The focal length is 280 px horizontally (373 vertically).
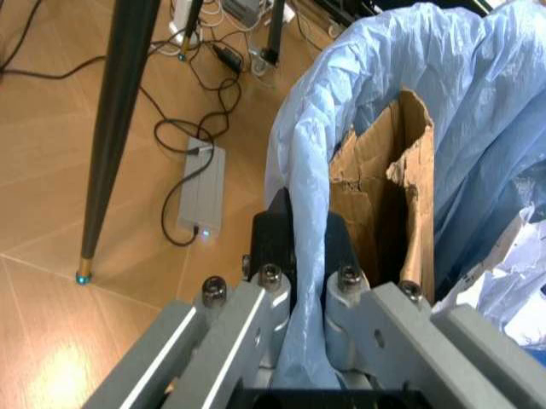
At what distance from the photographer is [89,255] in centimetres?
61.2

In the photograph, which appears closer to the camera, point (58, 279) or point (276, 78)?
point (58, 279)

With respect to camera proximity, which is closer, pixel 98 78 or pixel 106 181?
pixel 106 181

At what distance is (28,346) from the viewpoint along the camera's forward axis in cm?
58.9

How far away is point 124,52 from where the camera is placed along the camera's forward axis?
0.343m

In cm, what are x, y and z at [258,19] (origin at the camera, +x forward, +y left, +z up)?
(147.7, 7.2, 76.0)

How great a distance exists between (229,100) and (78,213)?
659mm

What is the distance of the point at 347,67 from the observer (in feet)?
0.420

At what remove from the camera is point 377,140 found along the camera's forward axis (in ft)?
0.477

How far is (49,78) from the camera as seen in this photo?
0.846 meters

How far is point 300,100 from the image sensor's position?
0.122 meters

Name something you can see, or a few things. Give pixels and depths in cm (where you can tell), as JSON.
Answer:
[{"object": "crushed brown cardboard carton", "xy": [387, 196]}, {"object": "light-blue bag", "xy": [444, 94], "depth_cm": 14.9}]

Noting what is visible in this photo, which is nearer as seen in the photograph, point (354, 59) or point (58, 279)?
point (354, 59)

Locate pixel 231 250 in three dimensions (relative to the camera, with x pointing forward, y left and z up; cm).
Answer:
(90.1, 13.3, -10.7)

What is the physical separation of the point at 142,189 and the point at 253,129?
1.664 ft

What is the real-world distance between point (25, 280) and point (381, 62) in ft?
2.669

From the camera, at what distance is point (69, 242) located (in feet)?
2.298
